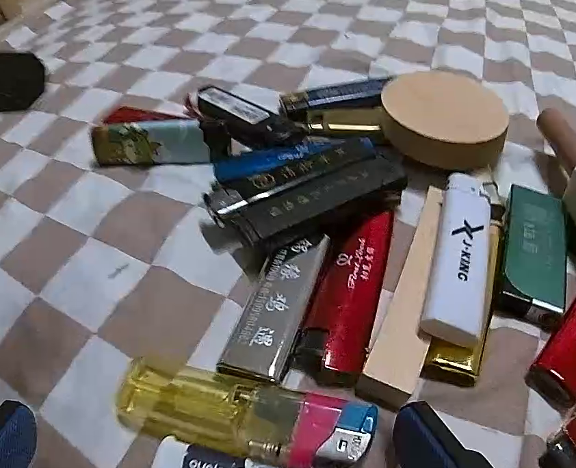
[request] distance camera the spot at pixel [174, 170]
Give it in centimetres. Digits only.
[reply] 21.3
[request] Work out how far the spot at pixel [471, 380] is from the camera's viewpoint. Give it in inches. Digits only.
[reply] 4.8
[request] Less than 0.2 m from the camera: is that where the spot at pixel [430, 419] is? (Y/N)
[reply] Y
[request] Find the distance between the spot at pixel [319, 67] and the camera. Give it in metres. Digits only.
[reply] 0.280
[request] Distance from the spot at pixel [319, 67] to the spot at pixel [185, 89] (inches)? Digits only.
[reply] 3.7
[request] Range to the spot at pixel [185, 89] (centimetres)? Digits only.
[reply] 27.5
